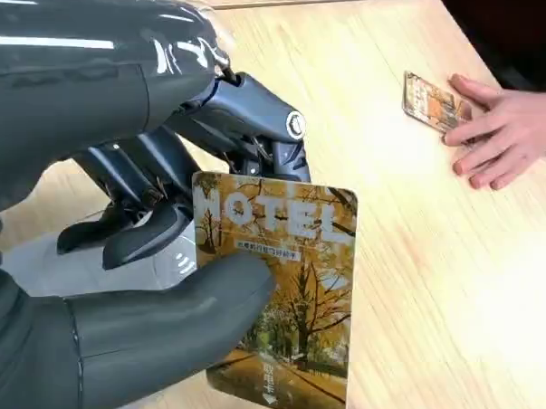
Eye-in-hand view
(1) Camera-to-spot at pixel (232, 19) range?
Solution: about 29.7 cm
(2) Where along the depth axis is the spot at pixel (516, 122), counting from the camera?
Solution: about 35.0 cm
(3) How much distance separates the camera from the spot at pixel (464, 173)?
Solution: about 34.7 cm
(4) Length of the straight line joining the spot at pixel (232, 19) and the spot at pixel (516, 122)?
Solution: about 26.1 cm
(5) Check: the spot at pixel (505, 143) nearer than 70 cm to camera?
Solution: yep
